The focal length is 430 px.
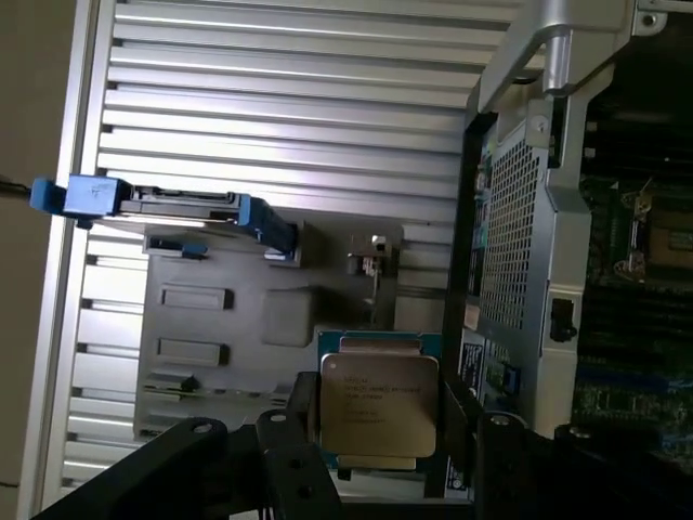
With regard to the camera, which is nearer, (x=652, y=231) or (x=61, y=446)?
(x=652, y=231)

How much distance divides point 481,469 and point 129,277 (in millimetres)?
363

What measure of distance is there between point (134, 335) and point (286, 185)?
0.185 m

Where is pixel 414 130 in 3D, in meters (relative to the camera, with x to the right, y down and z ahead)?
(0.059, -0.116, 0.366)

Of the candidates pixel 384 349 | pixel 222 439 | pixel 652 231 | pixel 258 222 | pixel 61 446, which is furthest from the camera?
pixel 61 446

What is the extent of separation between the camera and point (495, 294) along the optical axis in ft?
0.891

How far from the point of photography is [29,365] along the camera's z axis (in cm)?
118.3

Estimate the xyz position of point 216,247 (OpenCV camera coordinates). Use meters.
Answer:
(-0.110, -0.015, 0.361)

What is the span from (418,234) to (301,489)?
0.307 metres

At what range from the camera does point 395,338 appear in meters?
0.145

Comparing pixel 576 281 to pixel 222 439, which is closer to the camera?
pixel 222 439

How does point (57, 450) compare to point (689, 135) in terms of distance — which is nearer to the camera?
point (689, 135)

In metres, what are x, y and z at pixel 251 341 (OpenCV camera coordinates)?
(-0.079, 0.064, 0.358)

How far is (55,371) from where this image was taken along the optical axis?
377 mm

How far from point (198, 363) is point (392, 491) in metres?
0.192

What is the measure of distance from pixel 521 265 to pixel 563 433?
0.480ft

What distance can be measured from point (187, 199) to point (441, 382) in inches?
6.05

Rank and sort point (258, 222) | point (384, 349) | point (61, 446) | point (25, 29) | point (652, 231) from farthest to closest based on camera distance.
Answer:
point (25, 29) → point (61, 446) → point (652, 231) → point (258, 222) → point (384, 349)

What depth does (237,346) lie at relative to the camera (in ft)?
1.175

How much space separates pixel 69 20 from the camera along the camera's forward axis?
3.948ft

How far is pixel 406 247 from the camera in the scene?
366 mm

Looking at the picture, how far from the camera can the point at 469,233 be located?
343 mm

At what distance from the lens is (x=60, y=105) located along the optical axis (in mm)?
1197
